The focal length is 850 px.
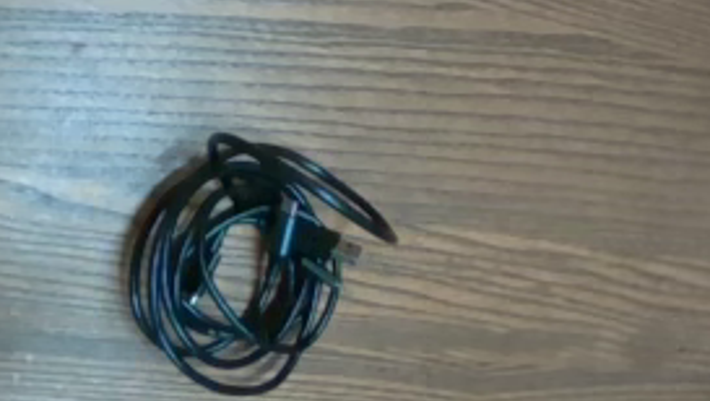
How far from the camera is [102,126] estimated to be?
384mm

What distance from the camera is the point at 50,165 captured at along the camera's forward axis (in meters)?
0.373

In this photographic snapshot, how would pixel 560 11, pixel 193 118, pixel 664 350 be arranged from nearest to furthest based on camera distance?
pixel 193 118 → pixel 560 11 → pixel 664 350

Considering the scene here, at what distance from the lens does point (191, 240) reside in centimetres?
39.3

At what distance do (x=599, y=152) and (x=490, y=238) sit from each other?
3.51 inches

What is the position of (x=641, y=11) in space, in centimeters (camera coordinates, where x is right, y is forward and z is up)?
(16.6, 52.9, 10.9)

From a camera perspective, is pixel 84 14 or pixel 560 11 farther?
pixel 560 11

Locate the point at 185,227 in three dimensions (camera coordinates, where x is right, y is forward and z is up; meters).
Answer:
(-0.081, 0.400, -0.013)

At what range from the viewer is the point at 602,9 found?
516mm

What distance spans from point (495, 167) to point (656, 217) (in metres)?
0.124

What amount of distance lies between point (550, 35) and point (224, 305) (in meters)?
0.244

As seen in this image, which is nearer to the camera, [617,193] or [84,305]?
[84,305]

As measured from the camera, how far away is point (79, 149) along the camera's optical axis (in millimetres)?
379

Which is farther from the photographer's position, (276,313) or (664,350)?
(664,350)

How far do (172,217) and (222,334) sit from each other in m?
0.063

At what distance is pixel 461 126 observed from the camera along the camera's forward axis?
1.554 ft

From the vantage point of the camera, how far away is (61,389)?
1.236 feet

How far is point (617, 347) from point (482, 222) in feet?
0.425

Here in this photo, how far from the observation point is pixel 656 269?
0.544 metres

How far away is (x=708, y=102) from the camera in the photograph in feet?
1.827

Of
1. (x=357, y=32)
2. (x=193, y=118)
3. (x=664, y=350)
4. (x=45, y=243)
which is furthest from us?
(x=664, y=350)

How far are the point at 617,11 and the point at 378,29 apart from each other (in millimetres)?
158

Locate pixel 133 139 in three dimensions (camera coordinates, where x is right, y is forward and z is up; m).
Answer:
(-0.104, 0.391, 0.028)
